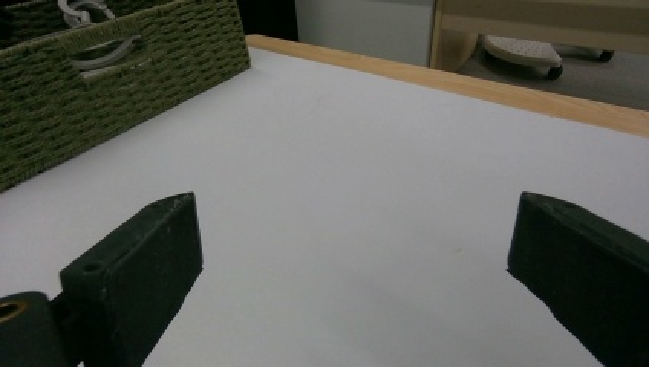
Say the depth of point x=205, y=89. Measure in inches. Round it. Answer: About 19 in.
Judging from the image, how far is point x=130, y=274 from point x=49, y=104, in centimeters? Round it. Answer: About 40 cm.
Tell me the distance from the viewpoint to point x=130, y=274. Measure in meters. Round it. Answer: About 0.06 m.
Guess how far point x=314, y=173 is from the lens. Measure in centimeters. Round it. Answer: About 32 cm.
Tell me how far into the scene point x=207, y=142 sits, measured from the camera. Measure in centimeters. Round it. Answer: About 38 cm.
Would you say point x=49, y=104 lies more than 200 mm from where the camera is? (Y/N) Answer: Y.
